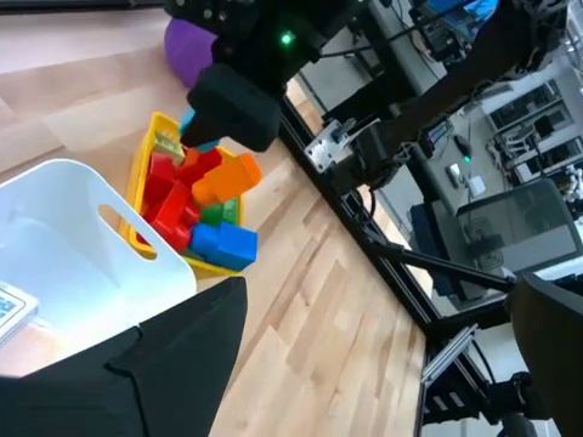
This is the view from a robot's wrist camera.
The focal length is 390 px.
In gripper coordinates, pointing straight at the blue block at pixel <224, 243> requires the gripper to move down.
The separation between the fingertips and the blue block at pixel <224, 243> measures 270 millimeters.
